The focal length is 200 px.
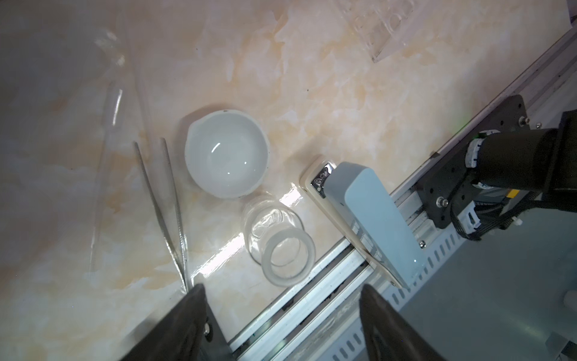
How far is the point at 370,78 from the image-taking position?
0.213 metres

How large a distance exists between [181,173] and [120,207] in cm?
5.2

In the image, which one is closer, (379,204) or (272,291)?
(379,204)

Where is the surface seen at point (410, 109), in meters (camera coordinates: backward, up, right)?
(-0.233, 0.076, 0.150)

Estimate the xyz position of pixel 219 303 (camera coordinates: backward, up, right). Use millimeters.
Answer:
(-192, -110, -58)

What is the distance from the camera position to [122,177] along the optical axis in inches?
6.26

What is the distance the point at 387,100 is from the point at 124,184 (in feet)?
0.863

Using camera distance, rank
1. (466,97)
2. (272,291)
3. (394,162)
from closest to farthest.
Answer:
(272,291), (394,162), (466,97)

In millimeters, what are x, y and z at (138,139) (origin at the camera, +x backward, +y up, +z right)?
(-159, 30, -113)

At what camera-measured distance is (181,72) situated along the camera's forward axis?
16.3cm

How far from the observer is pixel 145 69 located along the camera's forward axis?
0.156 metres

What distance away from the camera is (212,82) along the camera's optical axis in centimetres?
17.0

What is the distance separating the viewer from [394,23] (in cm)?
21.4

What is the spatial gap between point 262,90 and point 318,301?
215 millimetres

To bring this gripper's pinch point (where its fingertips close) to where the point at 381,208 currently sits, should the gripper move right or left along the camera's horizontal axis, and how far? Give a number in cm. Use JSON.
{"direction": "right", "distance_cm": 8.0}

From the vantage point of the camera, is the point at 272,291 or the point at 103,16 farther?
the point at 272,291

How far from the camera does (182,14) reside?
0.158 meters

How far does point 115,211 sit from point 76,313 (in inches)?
3.25

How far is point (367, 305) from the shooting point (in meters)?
0.085

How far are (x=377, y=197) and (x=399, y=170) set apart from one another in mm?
108

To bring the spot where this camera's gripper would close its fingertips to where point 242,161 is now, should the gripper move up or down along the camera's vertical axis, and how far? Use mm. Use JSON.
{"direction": "up", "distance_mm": 65}

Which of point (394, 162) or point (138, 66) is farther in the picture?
point (394, 162)

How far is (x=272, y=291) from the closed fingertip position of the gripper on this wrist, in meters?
0.126

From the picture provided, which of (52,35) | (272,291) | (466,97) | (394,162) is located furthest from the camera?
(466,97)

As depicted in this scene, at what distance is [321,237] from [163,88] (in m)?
0.193

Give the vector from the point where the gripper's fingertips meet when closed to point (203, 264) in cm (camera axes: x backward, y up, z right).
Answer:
(-9.0, -2.1, -7.0)

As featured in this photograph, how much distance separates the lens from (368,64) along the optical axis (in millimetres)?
210
